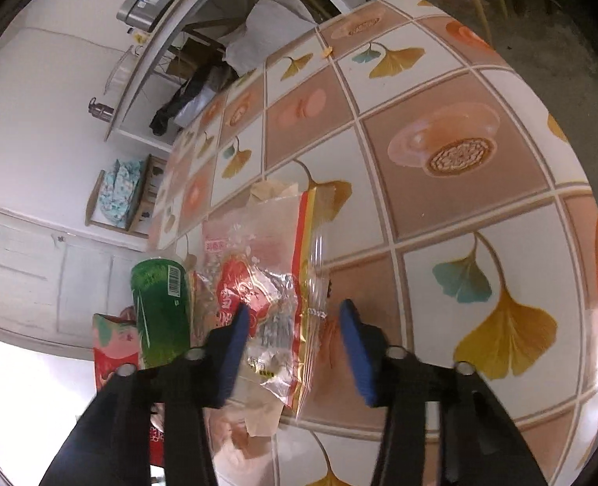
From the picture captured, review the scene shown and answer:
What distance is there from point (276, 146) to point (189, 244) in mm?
172

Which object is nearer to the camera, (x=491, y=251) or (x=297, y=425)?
(x=491, y=251)

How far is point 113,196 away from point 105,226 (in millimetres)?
195

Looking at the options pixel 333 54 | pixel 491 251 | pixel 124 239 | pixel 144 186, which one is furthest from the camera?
pixel 124 239

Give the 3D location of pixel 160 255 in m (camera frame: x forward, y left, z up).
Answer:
(0.368, 0.240, -0.021)

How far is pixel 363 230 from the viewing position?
128 millimetres

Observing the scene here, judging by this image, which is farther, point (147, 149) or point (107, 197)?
point (147, 149)

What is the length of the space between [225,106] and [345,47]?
239mm

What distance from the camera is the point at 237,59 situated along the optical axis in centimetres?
92.4

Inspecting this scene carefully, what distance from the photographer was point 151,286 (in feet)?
0.684

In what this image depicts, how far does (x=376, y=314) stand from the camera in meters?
0.111

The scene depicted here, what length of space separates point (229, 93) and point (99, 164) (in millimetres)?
1501

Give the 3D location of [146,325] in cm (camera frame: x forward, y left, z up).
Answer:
(18.5, 14.4, -7.8)

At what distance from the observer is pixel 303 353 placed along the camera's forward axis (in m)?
0.123

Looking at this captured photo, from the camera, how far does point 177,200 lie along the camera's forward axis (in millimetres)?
373

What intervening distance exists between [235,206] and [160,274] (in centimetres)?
10.6

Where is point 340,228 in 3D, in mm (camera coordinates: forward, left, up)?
(139, -24, 8)

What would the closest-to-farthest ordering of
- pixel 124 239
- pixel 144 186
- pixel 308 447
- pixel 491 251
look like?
1. pixel 491 251
2. pixel 308 447
3. pixel 144 186
4. pixel 124 239

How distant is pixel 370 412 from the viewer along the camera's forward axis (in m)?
0.095

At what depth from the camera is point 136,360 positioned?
8.86 inches

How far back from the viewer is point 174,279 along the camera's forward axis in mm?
224

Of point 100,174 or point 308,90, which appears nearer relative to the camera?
point 308,90

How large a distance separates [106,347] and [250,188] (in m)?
0.275
